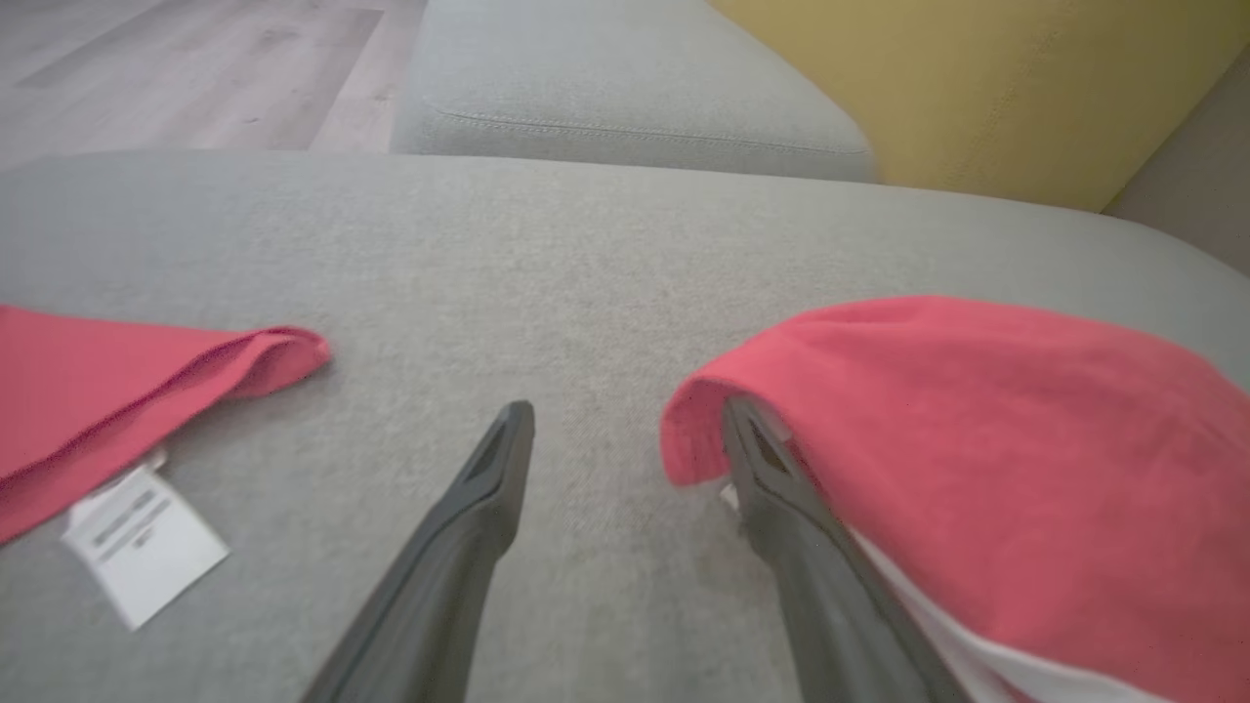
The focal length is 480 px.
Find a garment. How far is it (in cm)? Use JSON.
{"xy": [1021, 440], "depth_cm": 12.0}
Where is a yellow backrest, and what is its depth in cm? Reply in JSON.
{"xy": [1018, 99], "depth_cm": 48.3}
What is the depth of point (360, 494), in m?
0.137
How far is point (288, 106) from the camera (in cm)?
110.6
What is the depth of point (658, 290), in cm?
22.0
